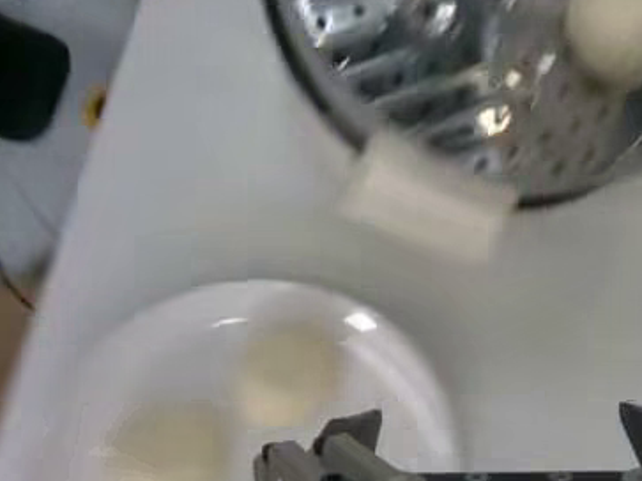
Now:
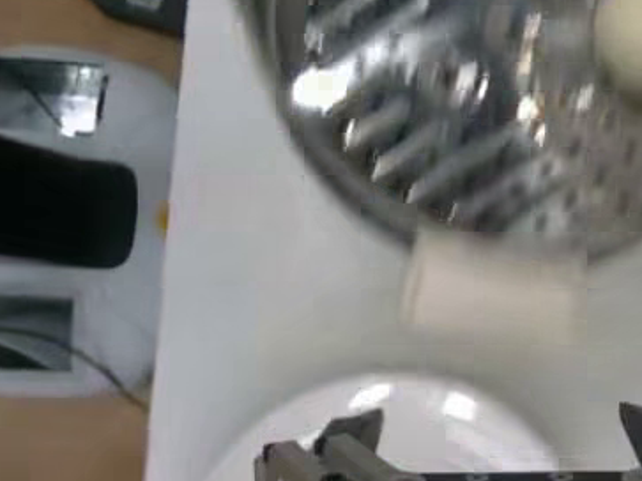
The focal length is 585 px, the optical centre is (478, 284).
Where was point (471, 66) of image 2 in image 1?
[451, 6]
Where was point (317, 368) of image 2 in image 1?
[235, 266]
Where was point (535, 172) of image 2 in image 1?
[488, 116]
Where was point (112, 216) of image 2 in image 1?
[35, 88]
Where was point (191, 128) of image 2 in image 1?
[159, 1]
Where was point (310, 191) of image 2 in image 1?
[267, 95]
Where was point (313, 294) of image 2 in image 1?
[248, 194]
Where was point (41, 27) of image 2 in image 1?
out of view
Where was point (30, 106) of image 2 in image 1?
out of view
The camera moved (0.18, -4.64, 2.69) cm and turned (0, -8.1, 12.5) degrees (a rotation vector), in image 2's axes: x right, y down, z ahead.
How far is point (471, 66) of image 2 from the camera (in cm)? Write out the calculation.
In image 1: (451, 6)
Lens distortion: small
Without the rotation = (451, 6) rotated by (0, 8.1, -12.5) degrees = (474, 10)
Disparity in y = 10 - 66 = -56 px
Pixels from centre = 10 - 284 = -274 px
Depth = (focal length * move down - pixels from centre * move ahead) / disparity = (585 * (-4.64) - (-274) * 2.69) / (-56) = (-2714.4 - (-737.06)) / (-56) = -1977.34 / (-56) = 35.3 cm
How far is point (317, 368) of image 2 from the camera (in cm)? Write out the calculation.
In image 1: (235, 266)
Lens distortion: small
Without the rotation = (235, 266) rotated by (0, 8.1, -12.5) degrees = (328, 309)
Disparity in y = 309 - 368 = -59 px
Pixels from centre = 309 - 284 = 25 px
Depth = (focal length * move down - pixels from centre * move ahead) / disparity = (585 * (-4.64) - 25 * 2.69) / (-59) = (-2714.4 - 67.25) / (-59) = -2781.65 / (-59) = 47.1 cm
